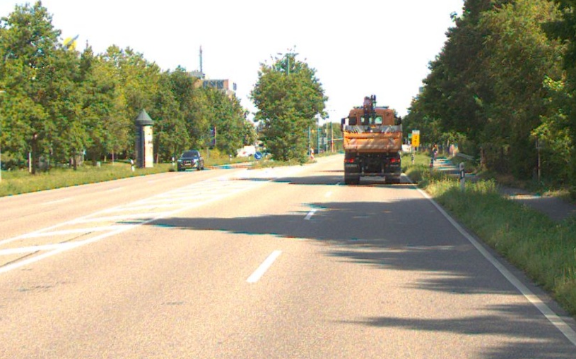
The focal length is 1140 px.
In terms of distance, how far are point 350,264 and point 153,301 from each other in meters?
4.01

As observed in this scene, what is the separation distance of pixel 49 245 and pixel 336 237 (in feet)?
15.3

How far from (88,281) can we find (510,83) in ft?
108

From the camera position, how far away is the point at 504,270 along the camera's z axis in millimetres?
14055

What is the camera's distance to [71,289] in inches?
494

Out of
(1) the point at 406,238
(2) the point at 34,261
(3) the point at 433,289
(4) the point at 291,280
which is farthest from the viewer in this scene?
(1) the point at 406,238

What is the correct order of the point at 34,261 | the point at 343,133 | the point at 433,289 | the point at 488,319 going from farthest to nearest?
the point at 343,133 > the point at 34,261 > the point at 433,289 > the point at 488,319

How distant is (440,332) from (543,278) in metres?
3.77

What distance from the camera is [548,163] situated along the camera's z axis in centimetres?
4162

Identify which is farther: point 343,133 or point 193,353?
point 343,133

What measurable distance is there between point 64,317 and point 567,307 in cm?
460

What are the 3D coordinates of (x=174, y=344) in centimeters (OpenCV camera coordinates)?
(-86, 121, 896)

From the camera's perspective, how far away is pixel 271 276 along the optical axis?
44.5ft

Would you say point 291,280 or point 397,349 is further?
point 291,280

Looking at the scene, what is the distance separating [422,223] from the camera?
2279cm

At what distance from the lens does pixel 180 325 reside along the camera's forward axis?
32.5 feet

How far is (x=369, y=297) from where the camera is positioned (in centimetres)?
1169

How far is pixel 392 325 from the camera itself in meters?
9.79

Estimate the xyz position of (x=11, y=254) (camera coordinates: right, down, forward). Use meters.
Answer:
(-3.96, 1.03, 17.02)

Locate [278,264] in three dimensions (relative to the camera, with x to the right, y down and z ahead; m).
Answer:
(-0.11, 1.05, 14.87)

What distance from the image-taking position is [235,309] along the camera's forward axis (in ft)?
35.7

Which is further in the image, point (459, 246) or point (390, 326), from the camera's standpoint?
point (459, 246)

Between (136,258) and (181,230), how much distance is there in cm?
533
